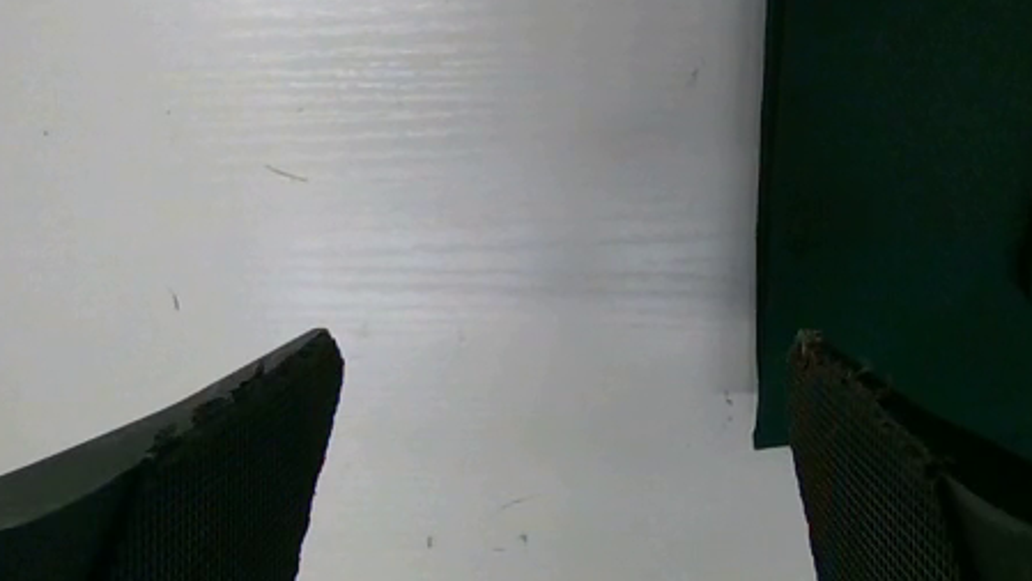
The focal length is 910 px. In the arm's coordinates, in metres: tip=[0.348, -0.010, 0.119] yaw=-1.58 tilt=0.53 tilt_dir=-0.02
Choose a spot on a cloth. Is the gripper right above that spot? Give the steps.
Cloth: at (961, 56)
Spot straight below the gripper: (573, 168)
Error right in the picture ~ 0.100 m
Error up in the picture ~ 0.033 m
Picture right, in the arm's axes = (cos(yaw), sin(yaw)) = (cos(-1.58), sin(-1.58)) = (-0.009, -1.000)
Picture up, in the arm's axes = (-sin(yaw), cos(yaw)) = (1.000, -0.009)
Move = error right * picture right + error up * picture up = 0.100 * (-0.009, -1.000) + 0.033 * (1.000, -0.009) = (0.032, -0.100) m
Goal = tip + move = (0.348, -0.010) + (0.032, -0.100) = (0.380, -0.110) m
Distance to move = sqrt(0.032**2 + (-0.100)**2) = 0.105 m
Lined up (within 0.02 m)? 0.105 >= 0.02, so no
